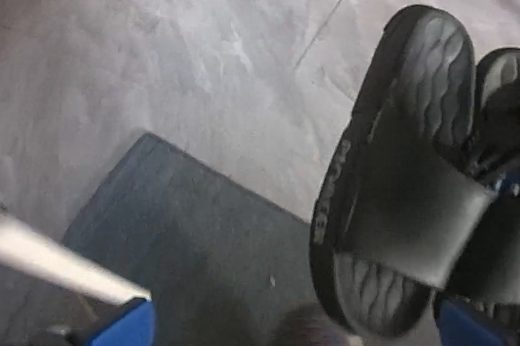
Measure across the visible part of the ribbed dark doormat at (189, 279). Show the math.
True span ≈ 24.4 cm
Opposite edges: (155, 339), (243, 188)
Apparent span = √((243 − 155)² + (339 − 188)²) = 175 px
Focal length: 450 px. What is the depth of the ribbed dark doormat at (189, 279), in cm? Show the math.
Distance = focal length × true span / apparent span = 450 × 24.4 / 175 = 62.7 cm
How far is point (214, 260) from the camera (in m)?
0.599
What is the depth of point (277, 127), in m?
0.672
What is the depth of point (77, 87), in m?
0.701
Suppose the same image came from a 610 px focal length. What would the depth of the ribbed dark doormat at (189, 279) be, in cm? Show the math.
Distance = focal length × true span / apparent span = 610 × 24.4 / 175 = 85.1 cm
